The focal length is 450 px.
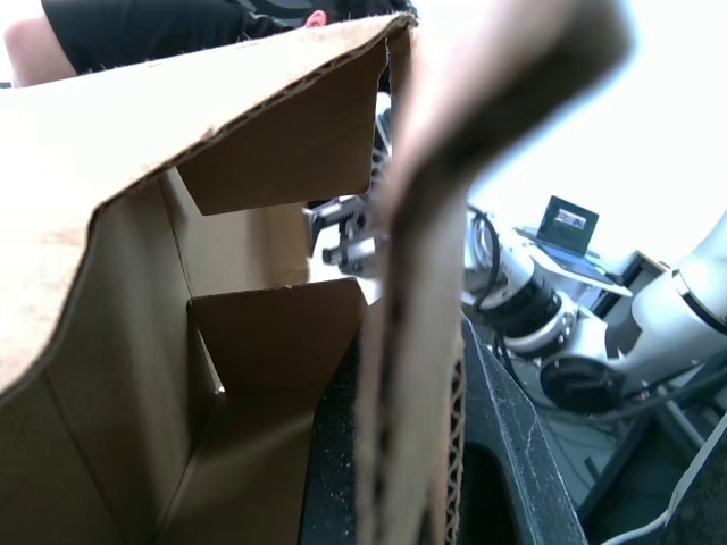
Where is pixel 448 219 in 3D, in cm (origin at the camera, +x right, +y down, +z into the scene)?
(1.2, -0.8, 6.8)

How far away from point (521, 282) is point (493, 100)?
11.68 inches

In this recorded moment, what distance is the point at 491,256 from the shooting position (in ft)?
1.085

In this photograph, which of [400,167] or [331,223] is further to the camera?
[331,223]

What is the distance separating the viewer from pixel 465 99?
0.067 meters

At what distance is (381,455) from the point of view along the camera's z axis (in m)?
0.063

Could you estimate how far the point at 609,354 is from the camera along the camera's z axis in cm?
35.5

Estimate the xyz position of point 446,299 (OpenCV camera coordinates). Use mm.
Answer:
(13, 5, 71)

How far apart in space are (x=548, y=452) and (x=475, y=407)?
1.2 cm

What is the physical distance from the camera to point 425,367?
67 millimetres

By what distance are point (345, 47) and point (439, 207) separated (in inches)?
1.20

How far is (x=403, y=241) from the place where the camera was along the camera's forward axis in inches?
2.70

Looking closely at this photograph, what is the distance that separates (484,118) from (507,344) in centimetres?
35.0

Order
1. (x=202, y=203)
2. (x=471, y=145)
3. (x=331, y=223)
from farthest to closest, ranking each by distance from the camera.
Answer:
1. (x=331, y=223)
2. (x=202, y=203)
3. (x=471, y=145)

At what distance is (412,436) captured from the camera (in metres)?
0.065

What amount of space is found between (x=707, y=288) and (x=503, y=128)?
314mm

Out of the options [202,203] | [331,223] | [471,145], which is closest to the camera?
[471,145]

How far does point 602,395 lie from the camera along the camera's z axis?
0.363 m

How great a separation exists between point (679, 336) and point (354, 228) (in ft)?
0.798

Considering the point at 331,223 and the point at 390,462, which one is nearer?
the point at 390,462

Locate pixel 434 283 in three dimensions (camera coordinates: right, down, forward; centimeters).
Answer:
(1.0, 0.2, 6.9)

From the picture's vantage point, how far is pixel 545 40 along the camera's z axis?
0.072 m

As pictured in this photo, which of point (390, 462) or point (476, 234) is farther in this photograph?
point (476, 234)
